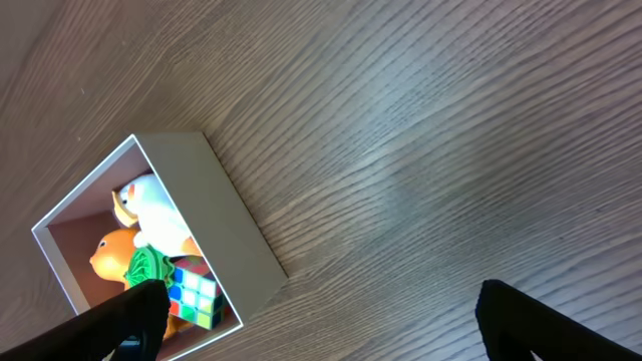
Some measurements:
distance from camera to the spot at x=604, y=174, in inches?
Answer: 9.7 inches, roughly.
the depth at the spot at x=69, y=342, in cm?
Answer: Roughly 6.1 centimetres from the viewpoint.
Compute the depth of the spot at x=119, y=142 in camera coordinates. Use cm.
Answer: 40.8 centimetres, roughly.
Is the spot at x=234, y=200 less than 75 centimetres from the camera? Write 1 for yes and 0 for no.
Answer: 1
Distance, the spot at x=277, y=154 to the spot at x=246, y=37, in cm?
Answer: Close to 12.3 centimetres.
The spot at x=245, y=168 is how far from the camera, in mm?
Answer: It's roughly 353 millimetres from the lens.
